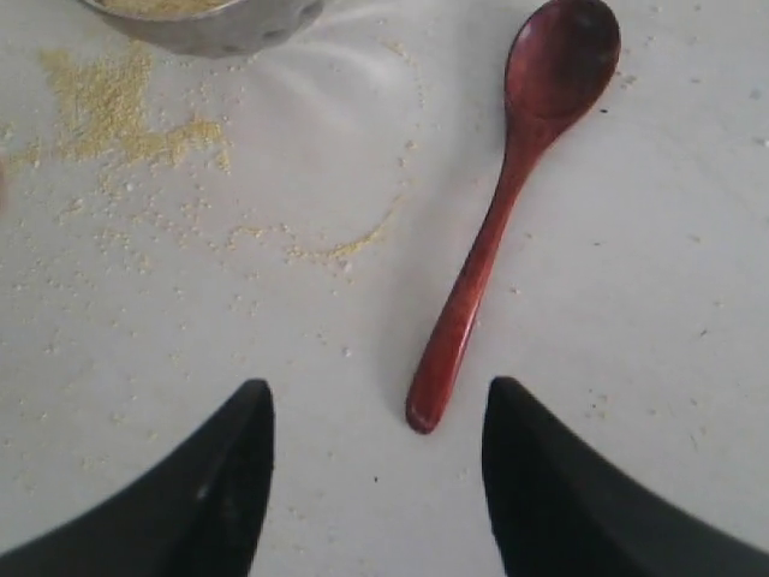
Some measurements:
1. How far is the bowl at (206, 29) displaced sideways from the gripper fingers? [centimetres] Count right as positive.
-6.2
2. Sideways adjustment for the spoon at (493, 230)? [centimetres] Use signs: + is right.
4.6
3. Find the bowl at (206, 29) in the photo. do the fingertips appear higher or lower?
lower
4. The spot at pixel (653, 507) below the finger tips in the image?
yes
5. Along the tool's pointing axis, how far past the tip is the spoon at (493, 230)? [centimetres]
12.5
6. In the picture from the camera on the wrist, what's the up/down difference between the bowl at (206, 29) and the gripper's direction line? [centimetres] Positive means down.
-7.6
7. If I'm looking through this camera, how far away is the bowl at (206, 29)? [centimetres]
21.7
